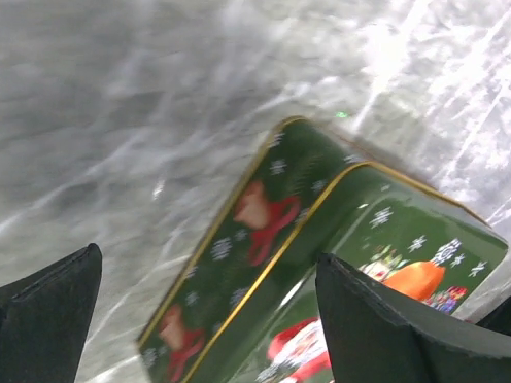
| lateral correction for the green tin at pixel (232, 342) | right |
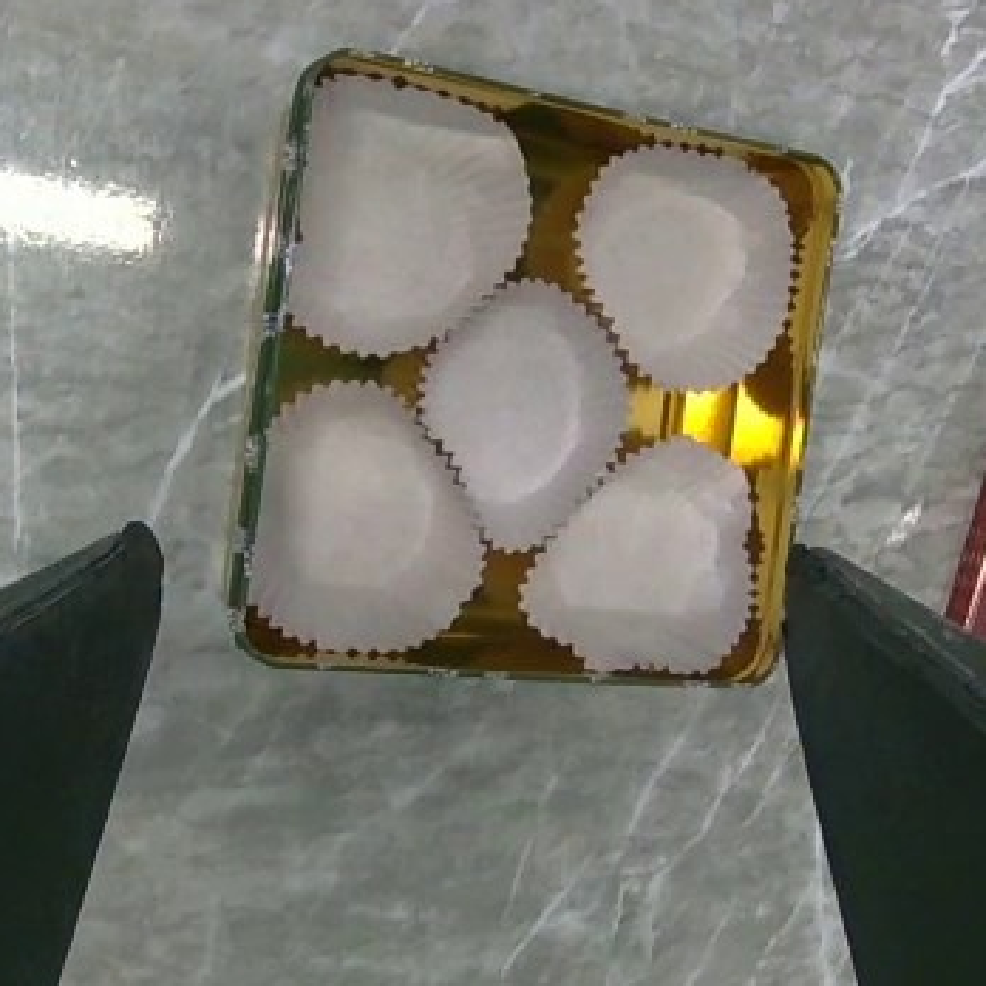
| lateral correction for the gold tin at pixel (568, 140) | right |
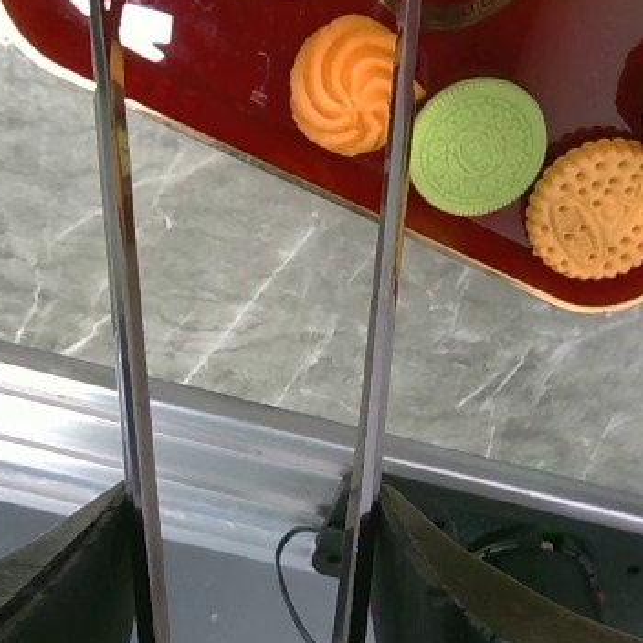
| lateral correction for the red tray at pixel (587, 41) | right |
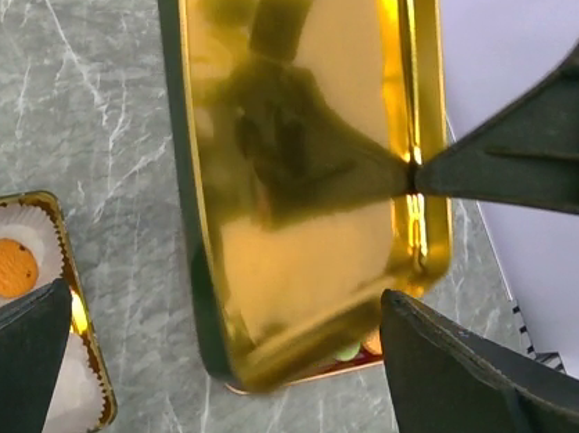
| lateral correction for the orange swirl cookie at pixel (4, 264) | left |
